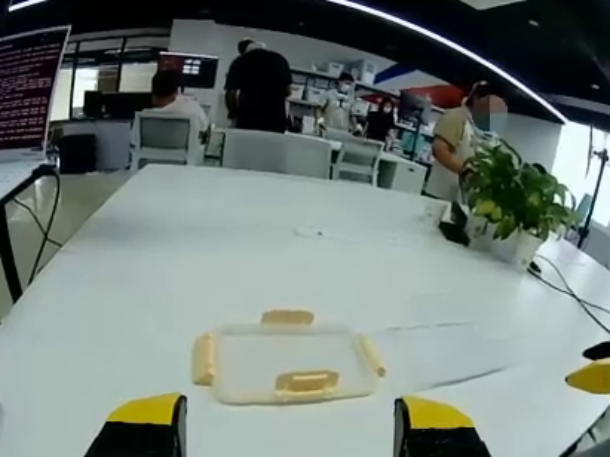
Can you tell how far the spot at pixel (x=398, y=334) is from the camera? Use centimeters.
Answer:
around 40 centimetres
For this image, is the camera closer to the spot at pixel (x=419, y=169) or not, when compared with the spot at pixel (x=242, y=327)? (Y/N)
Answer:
N
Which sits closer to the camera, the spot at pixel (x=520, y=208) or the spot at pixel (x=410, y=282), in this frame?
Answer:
the spot at pixel (x=410, y=282)
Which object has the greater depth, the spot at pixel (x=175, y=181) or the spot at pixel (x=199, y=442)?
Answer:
the spot at pixel (x=175, y=181)
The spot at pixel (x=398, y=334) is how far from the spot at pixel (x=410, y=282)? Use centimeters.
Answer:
around 17 centimetres
